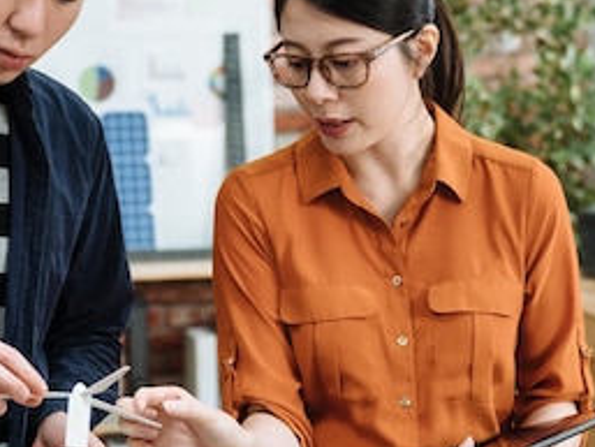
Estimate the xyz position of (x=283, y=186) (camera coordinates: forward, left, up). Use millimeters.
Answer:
(1924, 18, 46)

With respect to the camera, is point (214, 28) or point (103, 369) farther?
point (214, 28)

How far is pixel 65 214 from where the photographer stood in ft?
6.13

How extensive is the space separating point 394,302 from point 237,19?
2.70m

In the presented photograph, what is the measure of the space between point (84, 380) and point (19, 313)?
0.14 m

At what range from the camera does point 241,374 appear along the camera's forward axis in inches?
73.1

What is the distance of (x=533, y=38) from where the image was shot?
15.2ft

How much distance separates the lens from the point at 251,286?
1.90m

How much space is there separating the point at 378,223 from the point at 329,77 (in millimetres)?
193

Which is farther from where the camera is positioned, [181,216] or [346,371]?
[181,216]

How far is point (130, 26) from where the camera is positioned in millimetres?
4442

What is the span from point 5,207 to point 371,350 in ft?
1.55

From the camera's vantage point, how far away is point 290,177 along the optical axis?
1.93 meters

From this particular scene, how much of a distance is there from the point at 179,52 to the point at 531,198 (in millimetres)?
2655

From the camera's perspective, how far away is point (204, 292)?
462 cm

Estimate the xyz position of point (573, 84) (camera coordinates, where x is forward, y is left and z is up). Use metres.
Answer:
(4.14, -0.72, 0.36)

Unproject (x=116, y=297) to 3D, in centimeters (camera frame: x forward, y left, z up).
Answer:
(197, 23, -9)

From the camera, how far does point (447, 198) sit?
6.32 feet

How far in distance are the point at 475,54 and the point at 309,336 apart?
2503mm

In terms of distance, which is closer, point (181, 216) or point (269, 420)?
point (269, 420)

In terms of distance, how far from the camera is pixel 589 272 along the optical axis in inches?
159
